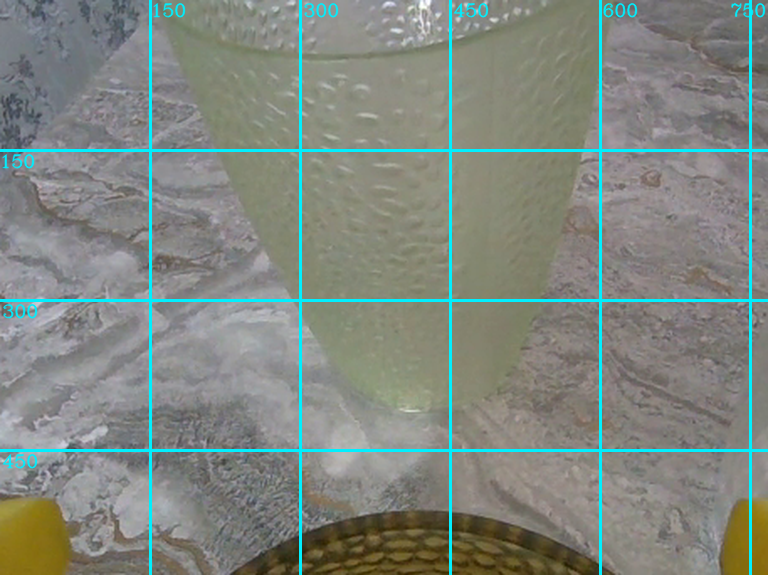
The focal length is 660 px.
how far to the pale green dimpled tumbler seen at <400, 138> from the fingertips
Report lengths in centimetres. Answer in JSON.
{"answer_cm": 5.7}
